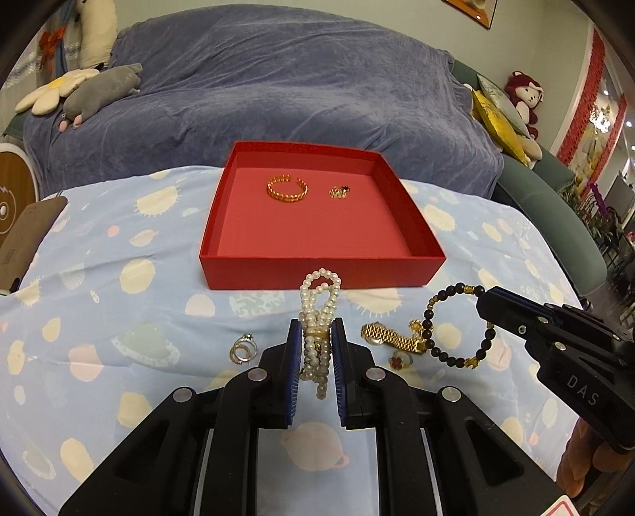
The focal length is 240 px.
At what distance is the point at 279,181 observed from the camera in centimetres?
35.3

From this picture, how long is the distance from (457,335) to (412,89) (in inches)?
49.93

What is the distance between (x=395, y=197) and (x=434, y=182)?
2.303 ft

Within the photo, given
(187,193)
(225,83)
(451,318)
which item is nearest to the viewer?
(451,318)

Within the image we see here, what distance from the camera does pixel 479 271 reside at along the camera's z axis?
0.990ft

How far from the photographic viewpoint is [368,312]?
9.29 inches

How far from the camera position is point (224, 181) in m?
0.274

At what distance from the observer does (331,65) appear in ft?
2.797

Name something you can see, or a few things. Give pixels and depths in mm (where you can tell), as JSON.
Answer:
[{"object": "white pearl bracelet", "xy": [319, 318]}, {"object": "red square box", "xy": [271, 272], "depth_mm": 212}]

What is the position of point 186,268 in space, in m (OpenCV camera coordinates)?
(-0.137, 0.002, 0.229)

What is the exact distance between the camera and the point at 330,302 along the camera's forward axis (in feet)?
0.424

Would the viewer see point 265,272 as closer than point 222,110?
Yes

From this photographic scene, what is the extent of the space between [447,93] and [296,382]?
1577 mm

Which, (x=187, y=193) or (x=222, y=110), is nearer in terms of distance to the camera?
(x=187, y=193)

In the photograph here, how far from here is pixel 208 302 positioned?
21.1 centimetres

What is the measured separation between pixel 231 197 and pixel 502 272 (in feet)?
1.432

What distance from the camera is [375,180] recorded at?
0.395 m

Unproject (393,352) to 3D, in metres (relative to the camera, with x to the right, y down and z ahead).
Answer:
(0.070, 0.080, 0.214)
